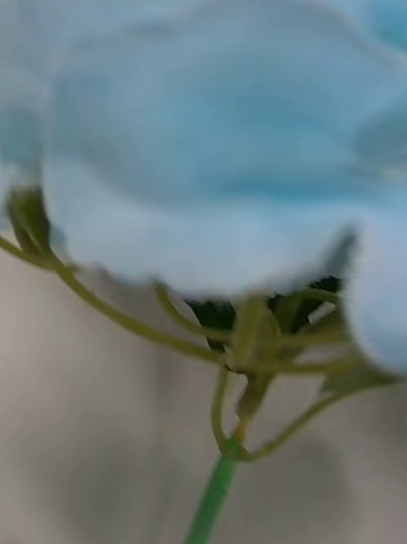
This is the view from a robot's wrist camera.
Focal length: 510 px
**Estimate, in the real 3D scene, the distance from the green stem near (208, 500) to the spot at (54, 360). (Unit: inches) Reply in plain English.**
Taking depth into account, the green stem near (208, 500) and the spot at (54, 360) are 2.2 in apart.

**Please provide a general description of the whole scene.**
The photo is a blurry close-up of pale blue petals that fill the upper part of the view. Beneath them, thin olive-green stalks branch and curve, meeting above a brighter green stem. The background is a plain, out-of-focus greyish-brown.

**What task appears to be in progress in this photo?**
The camera appears to be viewing an artificial-looking flower at close range, possibly in order to handle it.

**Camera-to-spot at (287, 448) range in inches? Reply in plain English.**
From where the picture was taken, the spot at (287, 448) is about 5.2 in away.

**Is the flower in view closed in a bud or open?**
Open, with petals spread

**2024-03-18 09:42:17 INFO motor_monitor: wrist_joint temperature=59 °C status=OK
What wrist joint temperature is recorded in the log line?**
The recorded wrist joint temperature is 59 °C.

